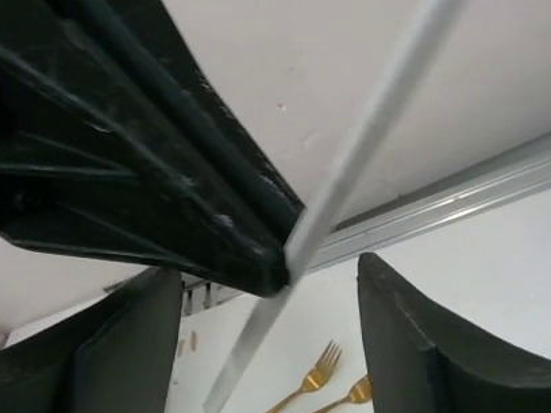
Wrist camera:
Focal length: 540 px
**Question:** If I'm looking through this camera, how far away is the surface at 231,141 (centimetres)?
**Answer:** Close to 11.0 cm.

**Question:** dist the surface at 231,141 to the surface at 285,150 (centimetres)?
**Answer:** I'd say 59.9 cm.

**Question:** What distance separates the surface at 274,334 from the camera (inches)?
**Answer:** I'd estimate 24.5 in.

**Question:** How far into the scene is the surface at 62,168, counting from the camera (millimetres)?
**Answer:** Estimated at 121 mm.

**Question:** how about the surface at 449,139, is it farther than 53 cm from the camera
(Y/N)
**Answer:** Y

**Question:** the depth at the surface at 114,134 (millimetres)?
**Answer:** Close to 104 mm.

